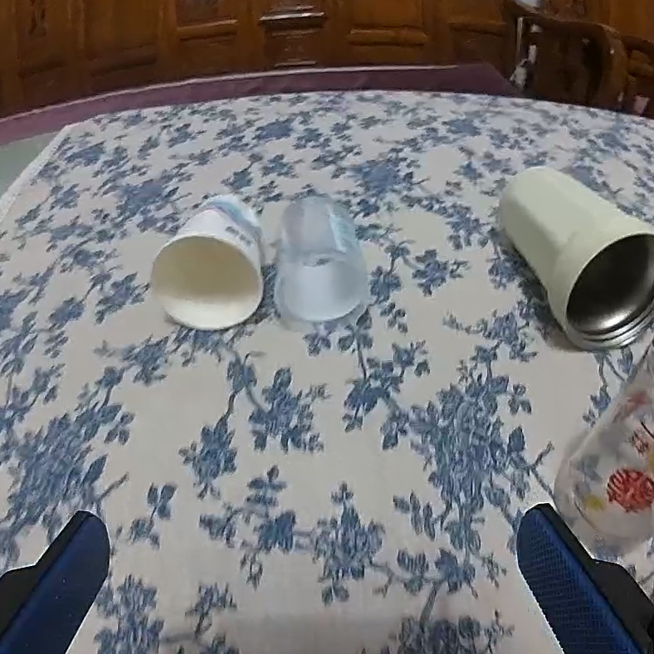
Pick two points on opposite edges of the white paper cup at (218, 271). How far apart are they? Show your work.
Physical span ~ 6.8 cm
Edges: (177, 233), (256, 307)
Span in the image = sqrt((256 - 177)**2 + (307 - 233)**2) = 108 px
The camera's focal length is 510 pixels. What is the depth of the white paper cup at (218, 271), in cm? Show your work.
Distance = focal length * physical span / span in the image = 510 * 6.8 / 108 = 32.1 cm
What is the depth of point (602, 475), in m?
0.195
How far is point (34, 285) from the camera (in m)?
0.375
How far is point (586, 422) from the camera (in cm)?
26.9
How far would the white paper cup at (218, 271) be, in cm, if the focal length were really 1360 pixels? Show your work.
Distance = focal length * physical span / span in the image = 1360 * 6.8 / 108 = 85.6 cm
